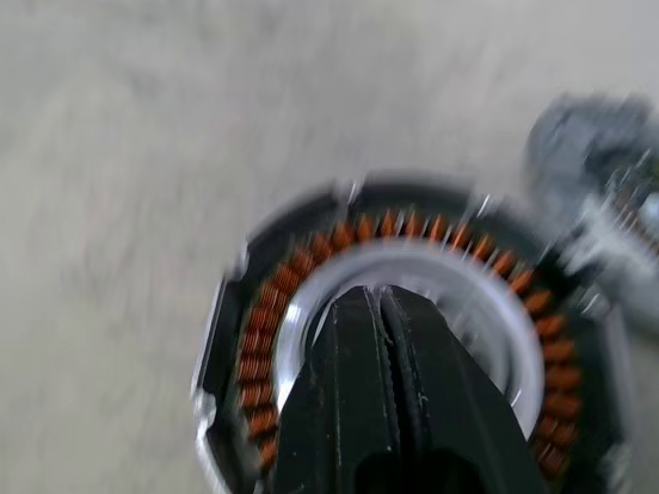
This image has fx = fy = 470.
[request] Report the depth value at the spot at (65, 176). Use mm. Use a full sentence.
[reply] The z-distance from the camera to the spot at (65, 176) is 154mm.
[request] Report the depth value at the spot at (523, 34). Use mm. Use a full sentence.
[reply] The z-distance from the camera to the spot at (523, 34) is 189mm.
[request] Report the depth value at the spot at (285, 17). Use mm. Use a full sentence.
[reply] The z-distance from the camera to the spot at (285, 17) is 192mm.
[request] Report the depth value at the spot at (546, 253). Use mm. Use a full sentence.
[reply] The z-distance from the camera to the spot at (546, 253) is 116mm.
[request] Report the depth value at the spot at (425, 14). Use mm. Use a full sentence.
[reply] The z-distance from the camera to the spot at (425, 14) is 193mm.
